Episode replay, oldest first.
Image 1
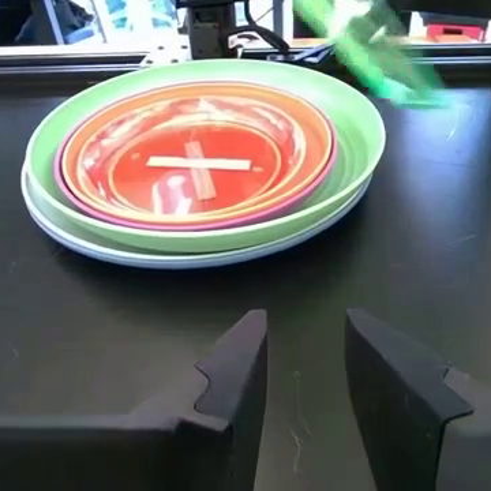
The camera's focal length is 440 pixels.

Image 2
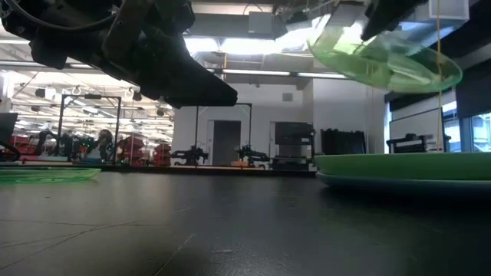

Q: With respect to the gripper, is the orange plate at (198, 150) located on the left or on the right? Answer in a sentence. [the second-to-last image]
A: The lateral correction needed for the orange plate at (198, 150) is to the left.
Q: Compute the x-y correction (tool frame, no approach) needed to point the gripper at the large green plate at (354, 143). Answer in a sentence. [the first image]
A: Along its own axes, the gripper should go toward the large green plate at (354, 143) by 58mm right and 17mm up.
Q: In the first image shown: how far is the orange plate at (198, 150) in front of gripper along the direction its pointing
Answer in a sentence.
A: The forward offset of the orange plate at (198, 150) from the gripper's fingertips along the approach axis is 266mm.
